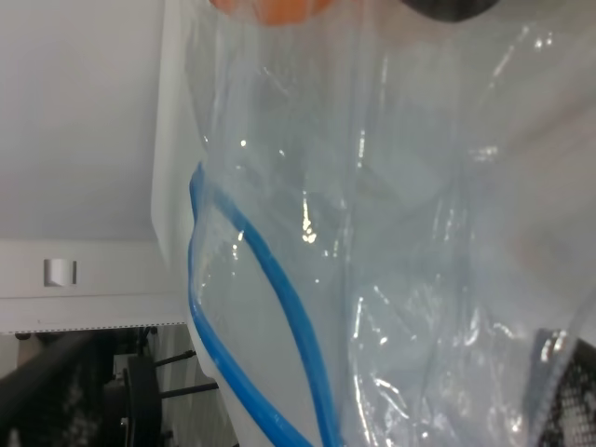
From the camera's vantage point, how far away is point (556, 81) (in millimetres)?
176

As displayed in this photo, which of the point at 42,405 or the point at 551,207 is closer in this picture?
the point at 42,405

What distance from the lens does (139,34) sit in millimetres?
843

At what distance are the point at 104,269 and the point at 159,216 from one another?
0.846 meters

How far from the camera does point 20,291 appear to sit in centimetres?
154.8

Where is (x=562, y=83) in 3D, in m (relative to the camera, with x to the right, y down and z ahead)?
(0.082, -0.044, 0.174)

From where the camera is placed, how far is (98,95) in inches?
34.22

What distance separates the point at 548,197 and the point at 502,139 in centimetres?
2.9

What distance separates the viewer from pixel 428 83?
235 millimetres

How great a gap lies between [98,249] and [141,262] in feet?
0.383

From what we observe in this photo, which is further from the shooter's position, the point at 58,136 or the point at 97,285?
the point at 97,285

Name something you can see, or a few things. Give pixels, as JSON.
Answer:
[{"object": "zipper", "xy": [270, 279]}]

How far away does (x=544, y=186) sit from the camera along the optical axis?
0.592 ft

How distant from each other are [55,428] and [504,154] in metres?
0.162

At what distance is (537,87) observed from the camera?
18.4 cm

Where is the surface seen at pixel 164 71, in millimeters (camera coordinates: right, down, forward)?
(-186, -220, 797)

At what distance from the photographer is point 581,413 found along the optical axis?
0.100 metres

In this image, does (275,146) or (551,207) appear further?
(275,146)
